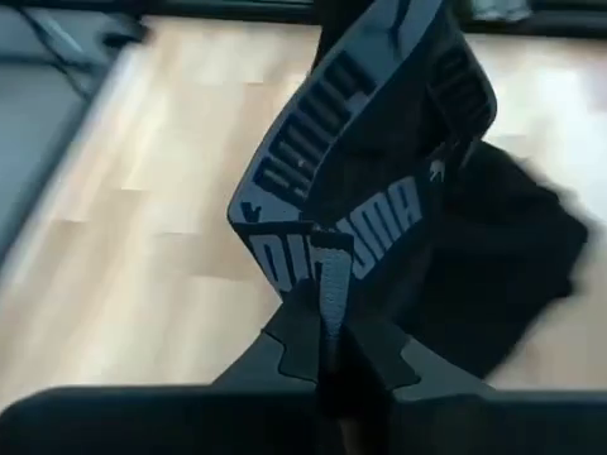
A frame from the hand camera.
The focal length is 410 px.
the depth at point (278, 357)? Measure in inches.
Roughly 2.6 inches from the viewpoint.
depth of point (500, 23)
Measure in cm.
48.1 centimeters, roughly.
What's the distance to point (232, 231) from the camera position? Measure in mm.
Close to 322 millimeters.
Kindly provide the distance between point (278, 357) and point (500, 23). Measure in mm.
It's about 539 millimeters.
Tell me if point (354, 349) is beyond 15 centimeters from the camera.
No
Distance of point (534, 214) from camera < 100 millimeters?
No
